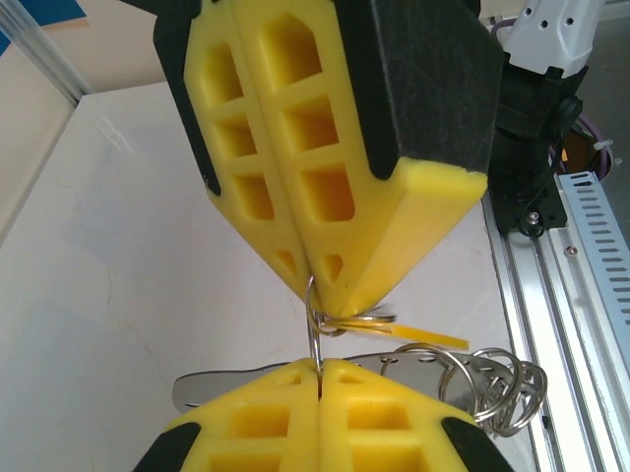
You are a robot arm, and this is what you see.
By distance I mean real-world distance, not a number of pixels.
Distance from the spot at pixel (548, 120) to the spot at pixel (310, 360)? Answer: About 376 mm, straight-line.
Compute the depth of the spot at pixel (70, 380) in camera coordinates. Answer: Close to 453 mm.
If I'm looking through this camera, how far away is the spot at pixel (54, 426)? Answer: The camera is 428 mm from the spot at pixel (54, 426).
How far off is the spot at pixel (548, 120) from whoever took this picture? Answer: The spot at pixel (548, 120) sits about 361 mm away.
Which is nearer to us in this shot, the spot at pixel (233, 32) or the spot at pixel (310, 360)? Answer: The spot at pixel (233, 32), it seems.
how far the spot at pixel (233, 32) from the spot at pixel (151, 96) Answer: Around 758 mm.
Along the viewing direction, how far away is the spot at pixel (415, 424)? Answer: Maybe 63 mm.
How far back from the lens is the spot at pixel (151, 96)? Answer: That's 725 mm.
